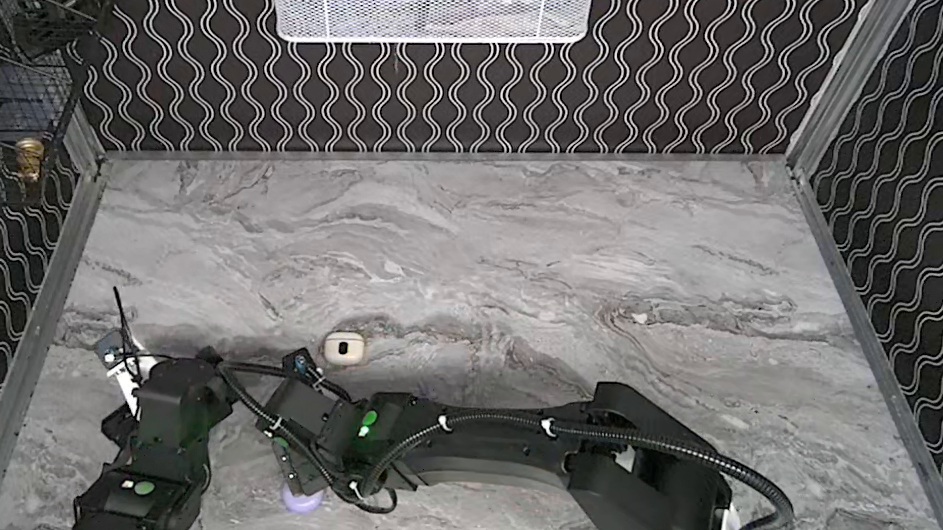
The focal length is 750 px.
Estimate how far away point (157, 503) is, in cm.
61.4
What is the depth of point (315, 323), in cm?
103.7
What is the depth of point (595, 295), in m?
1.067
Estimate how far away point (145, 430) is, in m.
0.651
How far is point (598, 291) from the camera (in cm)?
106.8
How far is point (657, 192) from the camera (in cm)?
118.4
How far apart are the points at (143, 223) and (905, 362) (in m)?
1.103
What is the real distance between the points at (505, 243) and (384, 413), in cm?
50.7
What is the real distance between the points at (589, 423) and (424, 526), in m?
0.390
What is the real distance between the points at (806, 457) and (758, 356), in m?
0.143
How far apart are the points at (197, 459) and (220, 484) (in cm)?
23.2
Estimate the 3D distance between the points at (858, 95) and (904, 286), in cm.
29.6
